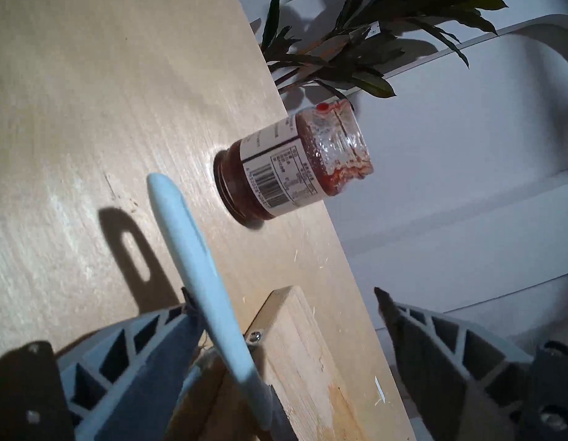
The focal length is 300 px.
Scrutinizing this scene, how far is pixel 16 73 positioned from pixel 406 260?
65.71 inches

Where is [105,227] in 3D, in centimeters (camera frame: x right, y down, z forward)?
(-6.7, 0.3, 11.0)

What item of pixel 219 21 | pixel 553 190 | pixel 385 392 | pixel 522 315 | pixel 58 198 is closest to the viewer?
pixel 58 198

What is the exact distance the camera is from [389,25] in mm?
1223

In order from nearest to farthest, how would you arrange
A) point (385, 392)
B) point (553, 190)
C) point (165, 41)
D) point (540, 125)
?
point (165, 41) < point (385, 392) < point (553, 190) < point (540, 125)

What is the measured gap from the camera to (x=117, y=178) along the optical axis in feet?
0.40

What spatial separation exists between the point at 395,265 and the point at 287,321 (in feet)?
5.04

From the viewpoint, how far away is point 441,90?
4.739ft

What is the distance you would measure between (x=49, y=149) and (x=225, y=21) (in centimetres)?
28.8

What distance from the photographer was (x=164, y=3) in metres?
0.20

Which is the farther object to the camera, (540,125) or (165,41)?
(540,125)

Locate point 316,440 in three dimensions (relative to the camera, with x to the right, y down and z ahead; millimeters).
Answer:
(18, 125, 157)

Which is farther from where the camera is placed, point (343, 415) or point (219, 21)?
point (219, 21)

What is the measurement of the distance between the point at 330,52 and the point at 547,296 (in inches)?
75.54

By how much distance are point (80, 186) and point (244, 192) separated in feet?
0.31

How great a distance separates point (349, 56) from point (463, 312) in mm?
1638

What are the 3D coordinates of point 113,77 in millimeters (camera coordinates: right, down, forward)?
(-82, -68, 135)

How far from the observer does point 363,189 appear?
1690 mm

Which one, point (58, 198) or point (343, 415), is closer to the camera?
point (58, 198)

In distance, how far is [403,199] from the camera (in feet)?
5.41

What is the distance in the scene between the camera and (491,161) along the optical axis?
1473 mm

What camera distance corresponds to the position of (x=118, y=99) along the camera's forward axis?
13.5 cm

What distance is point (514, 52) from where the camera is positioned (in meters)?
1.29
